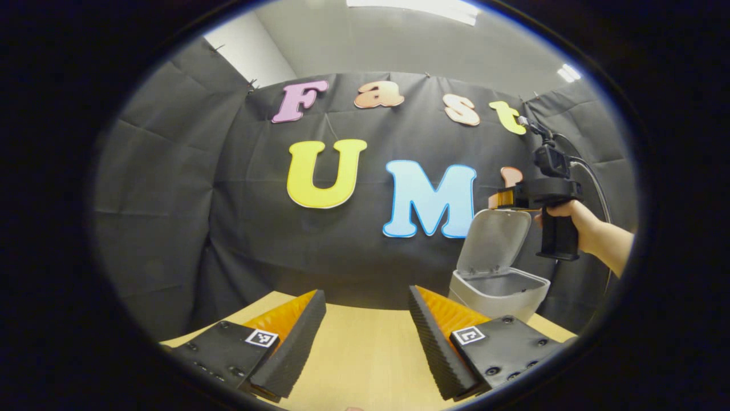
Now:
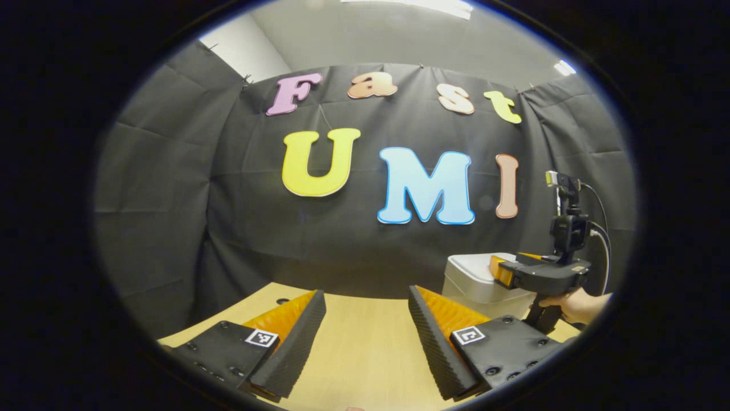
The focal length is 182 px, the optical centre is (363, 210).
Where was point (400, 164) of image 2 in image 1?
[406, 177]
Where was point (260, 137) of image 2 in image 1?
[266, 145]
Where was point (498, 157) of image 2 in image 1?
[503, 170]
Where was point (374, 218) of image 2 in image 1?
[379, 232]
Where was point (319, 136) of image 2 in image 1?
[325, 147]
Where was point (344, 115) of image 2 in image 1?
[350, 125]
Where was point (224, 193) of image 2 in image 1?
[227, 200]
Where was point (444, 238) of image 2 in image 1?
[448, 251]
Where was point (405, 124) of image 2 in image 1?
[411, 136]
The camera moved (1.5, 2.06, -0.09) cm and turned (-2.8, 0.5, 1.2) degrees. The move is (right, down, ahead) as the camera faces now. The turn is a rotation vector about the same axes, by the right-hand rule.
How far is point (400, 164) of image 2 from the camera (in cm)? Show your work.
Match in image 1: (406, 177)
Lens distortion: too large to triangulate
Depth ≈ 69.3 cm
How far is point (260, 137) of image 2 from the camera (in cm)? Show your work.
Match in image 1: (266, 145)
Lens distortion: too large to triangulate
Depth ≈ 76.2 cm
